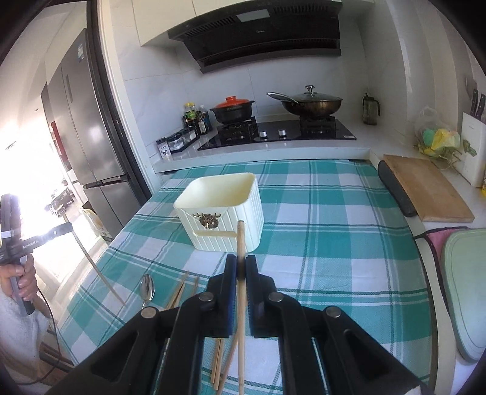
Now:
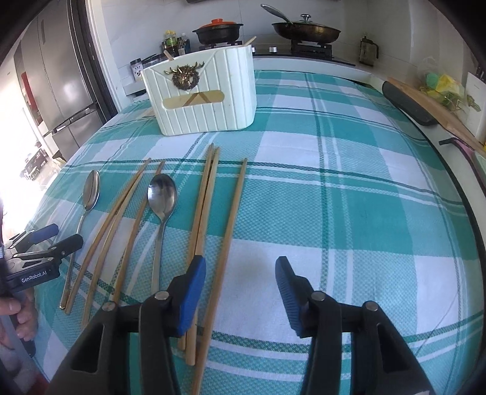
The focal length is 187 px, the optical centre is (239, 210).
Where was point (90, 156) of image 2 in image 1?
[134, 246]
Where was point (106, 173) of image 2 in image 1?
[155, 273]
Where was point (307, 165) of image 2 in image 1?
[289, 287]
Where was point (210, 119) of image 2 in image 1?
[228, 245]
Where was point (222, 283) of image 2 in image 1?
[233, 355]
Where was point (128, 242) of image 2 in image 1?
hidden
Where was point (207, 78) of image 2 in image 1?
[224, 223]
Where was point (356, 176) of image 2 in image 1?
[321, 293]
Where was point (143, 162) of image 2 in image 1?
[183, 272]
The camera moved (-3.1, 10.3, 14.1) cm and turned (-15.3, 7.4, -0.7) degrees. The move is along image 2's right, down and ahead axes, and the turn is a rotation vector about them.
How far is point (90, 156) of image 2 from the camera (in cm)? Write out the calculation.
In image 1: (134, 246)
Lens distortion: too large to triangulate
Depth by eye ~ 31.1 cm
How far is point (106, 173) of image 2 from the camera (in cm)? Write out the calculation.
In image 1: (155, 273)
Lens distortion: too large to triangulate
Depth by eye ~ 24.7 cm
